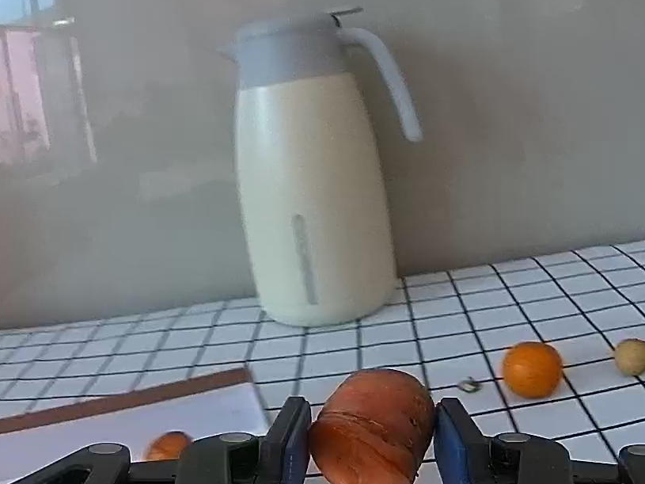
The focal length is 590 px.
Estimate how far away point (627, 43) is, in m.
0.574
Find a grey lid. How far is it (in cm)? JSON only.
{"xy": [289, 55], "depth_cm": 47.0}
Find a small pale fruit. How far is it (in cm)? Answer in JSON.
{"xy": [634, 357], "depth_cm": 36.8}
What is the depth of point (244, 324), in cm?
55.6
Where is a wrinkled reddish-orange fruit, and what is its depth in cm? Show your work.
Location: (373, 430)
Opposite edges: (319, 412), (426, 452)
Span in pixels = √((426 - 319)² + (452 - 412)²) = 114 px
True span ≈ 2.8 cm
Distance from the camera = focal length × true span / span in pixels = 590 × 2.8 / 114 = 14.5 cm
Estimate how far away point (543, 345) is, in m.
0.372
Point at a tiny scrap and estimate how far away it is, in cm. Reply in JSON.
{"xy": [468, 383], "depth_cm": 40.3}
